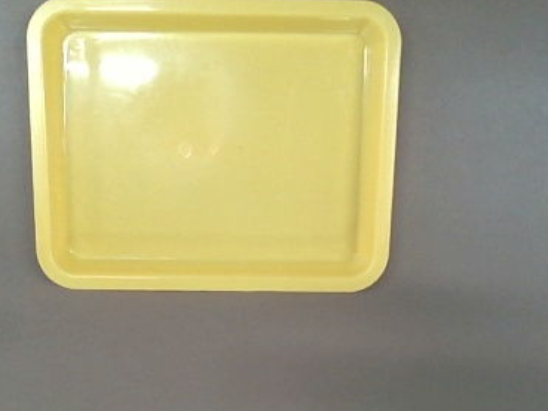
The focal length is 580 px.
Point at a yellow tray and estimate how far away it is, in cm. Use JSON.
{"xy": [213, 141], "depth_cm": 55.2}
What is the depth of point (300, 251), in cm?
57.1
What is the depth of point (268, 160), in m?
0.555
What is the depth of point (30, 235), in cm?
56.8
